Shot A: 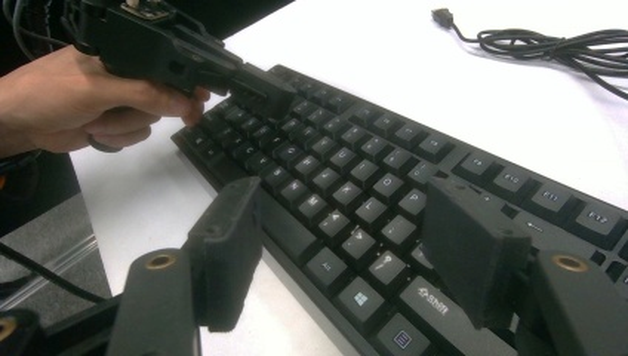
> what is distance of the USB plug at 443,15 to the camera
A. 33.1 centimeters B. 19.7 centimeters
A.
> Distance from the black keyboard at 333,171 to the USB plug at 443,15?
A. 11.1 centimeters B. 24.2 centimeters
B.
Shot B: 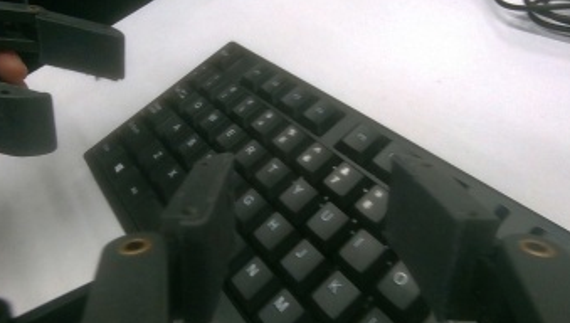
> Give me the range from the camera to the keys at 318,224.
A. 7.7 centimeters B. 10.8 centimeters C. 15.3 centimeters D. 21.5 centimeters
C.
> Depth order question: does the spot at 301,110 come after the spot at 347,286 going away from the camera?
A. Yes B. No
A.
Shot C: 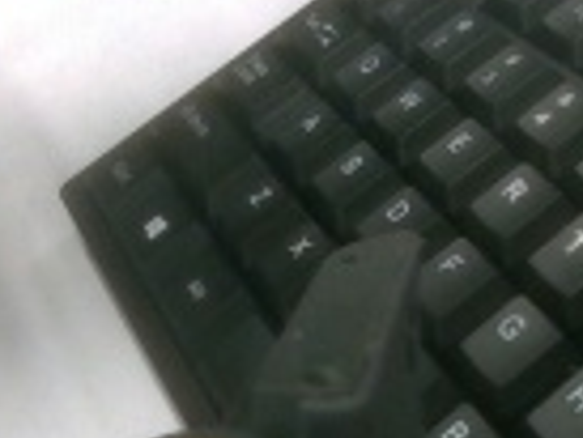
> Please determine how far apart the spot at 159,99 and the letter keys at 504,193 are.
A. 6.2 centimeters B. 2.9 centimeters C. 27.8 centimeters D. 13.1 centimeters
D.
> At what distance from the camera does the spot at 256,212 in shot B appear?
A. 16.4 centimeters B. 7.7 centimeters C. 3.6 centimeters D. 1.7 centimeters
A.
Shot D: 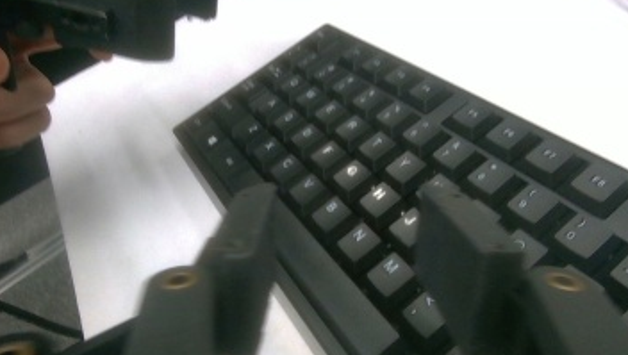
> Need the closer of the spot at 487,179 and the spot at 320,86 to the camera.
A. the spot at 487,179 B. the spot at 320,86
A.
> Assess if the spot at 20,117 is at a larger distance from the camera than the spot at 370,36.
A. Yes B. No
B.
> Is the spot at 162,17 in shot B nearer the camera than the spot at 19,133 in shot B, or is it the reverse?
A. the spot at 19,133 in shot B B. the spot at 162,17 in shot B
A.
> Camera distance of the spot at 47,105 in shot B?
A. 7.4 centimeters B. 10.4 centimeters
B.
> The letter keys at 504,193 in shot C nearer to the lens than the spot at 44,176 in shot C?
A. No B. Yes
B.
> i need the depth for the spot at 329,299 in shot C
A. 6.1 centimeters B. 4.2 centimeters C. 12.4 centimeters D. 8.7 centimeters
D.
